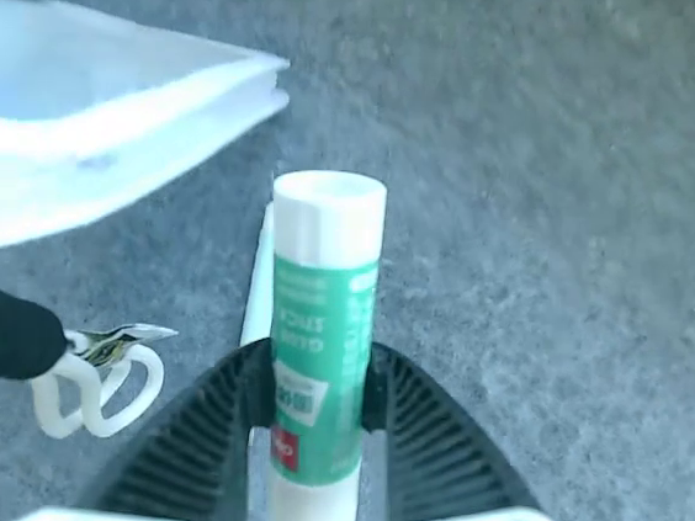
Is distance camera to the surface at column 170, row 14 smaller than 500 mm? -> Yes
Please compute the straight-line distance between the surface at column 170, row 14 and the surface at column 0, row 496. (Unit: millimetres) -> 229 mm
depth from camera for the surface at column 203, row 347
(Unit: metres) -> 0.249 m
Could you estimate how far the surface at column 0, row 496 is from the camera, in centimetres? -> 23.7 cm
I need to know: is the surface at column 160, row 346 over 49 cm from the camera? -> No
